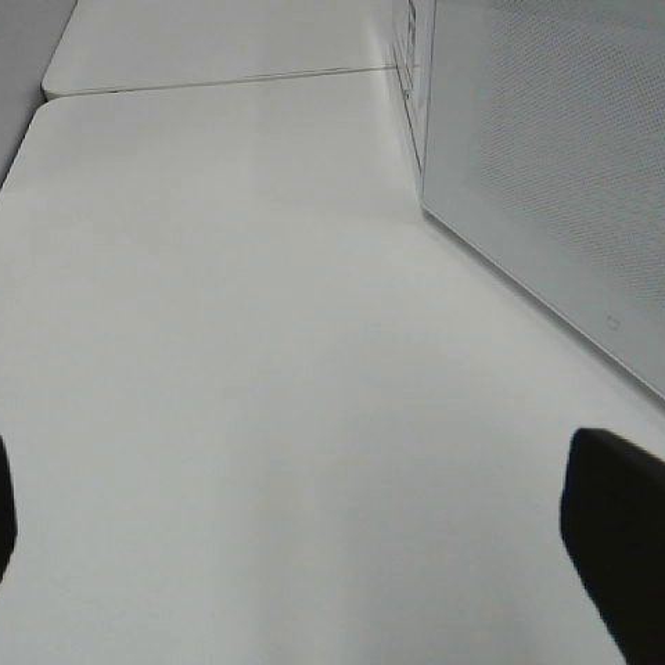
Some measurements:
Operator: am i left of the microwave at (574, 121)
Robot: Yes
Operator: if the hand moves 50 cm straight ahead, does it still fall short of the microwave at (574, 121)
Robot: No
